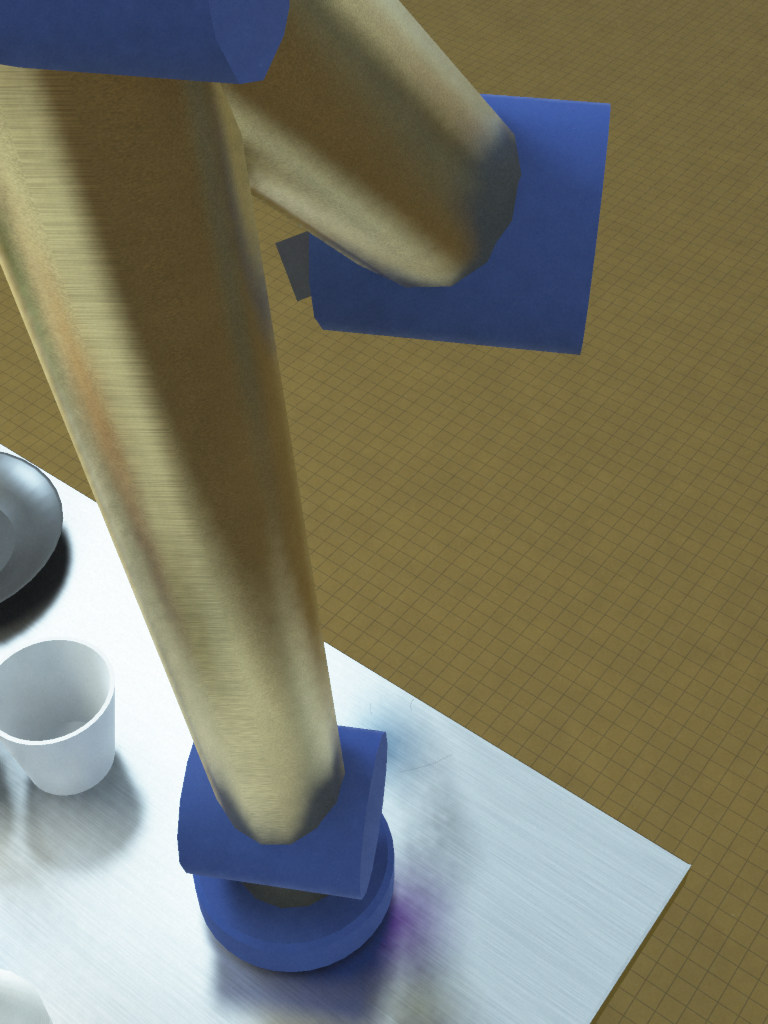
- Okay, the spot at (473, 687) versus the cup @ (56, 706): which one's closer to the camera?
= cup @ (56, 706)
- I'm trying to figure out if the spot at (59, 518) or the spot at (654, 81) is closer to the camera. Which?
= spot at (59, 518)
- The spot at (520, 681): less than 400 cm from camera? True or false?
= True.
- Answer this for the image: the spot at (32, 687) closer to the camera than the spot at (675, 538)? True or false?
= True.
